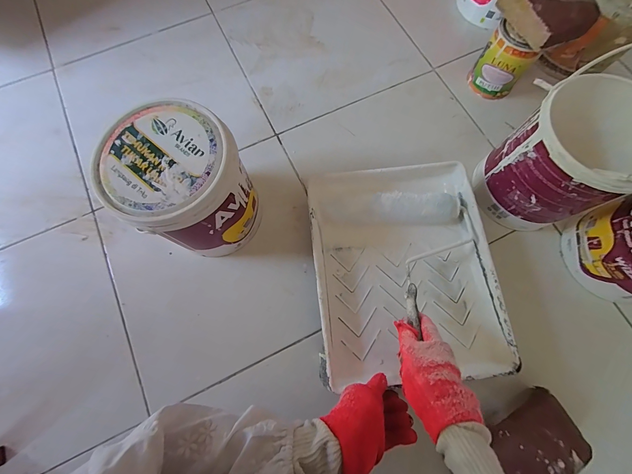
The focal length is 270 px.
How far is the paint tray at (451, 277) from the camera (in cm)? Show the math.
Edges: (379, 168), (399, 384)
Actual size ~ 36.5 cm
Size in pixels = sqrt((399 - 379)**2 + (384 - 168)**2) = 217 px
Distance from the camera = focal length * actual size / size in pixels = 270 * 36.5 / 217 = 45.4 cm
